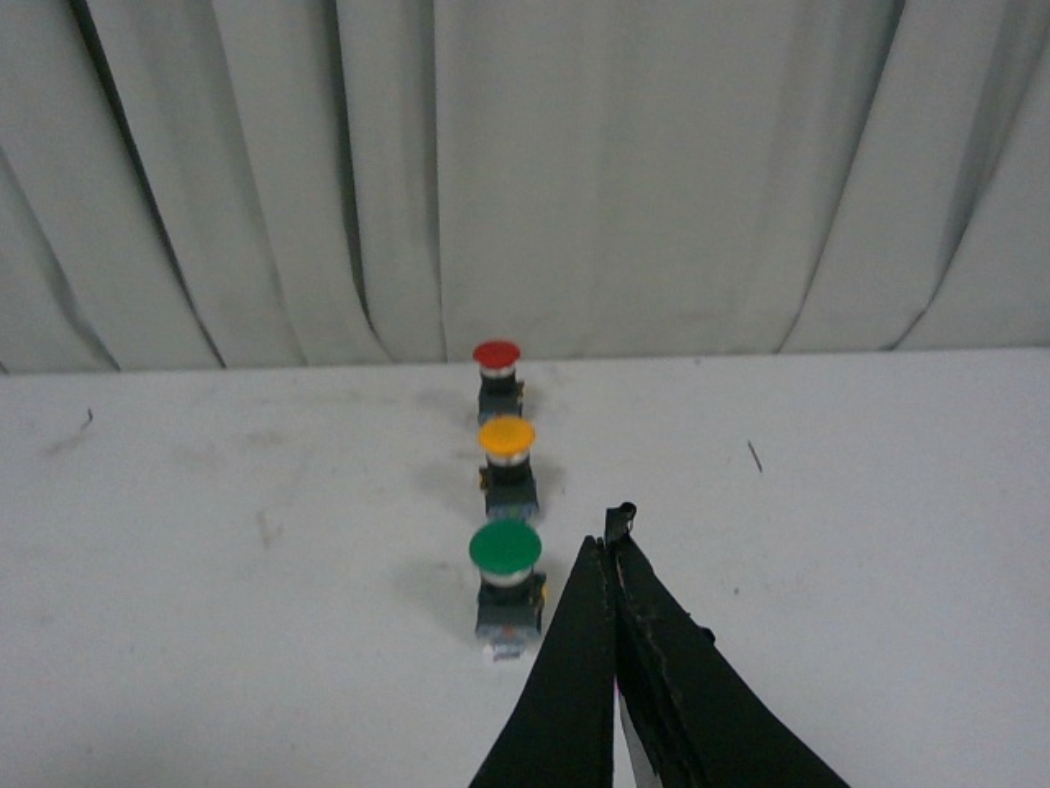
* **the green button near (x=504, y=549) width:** 3.6 centimetres
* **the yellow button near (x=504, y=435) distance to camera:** 42.0 centimetres
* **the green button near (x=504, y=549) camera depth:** 33.4 centimetres
